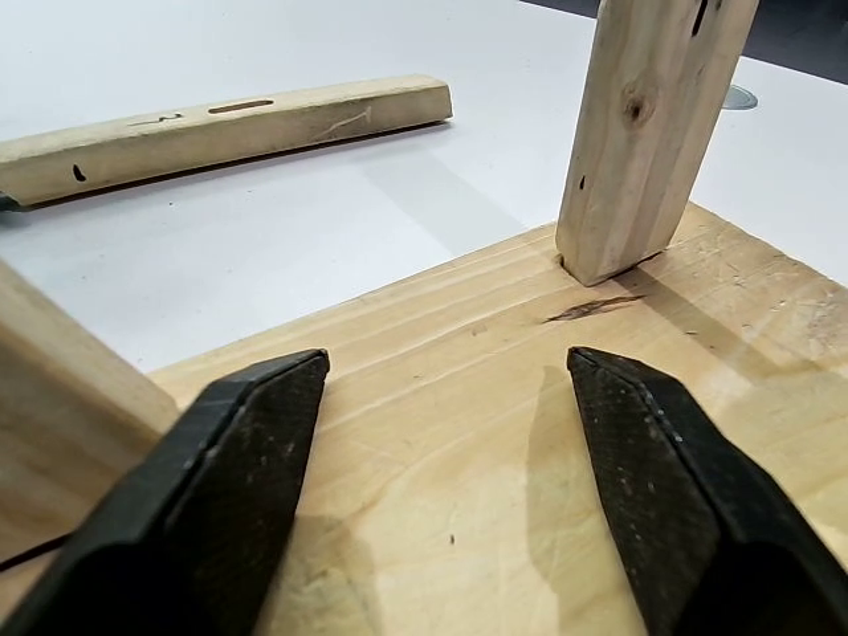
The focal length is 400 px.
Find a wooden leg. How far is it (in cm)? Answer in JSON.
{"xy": [664, 53], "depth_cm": 9.6}
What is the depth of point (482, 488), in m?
0.089
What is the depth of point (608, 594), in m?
0.074
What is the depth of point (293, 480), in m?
0.083
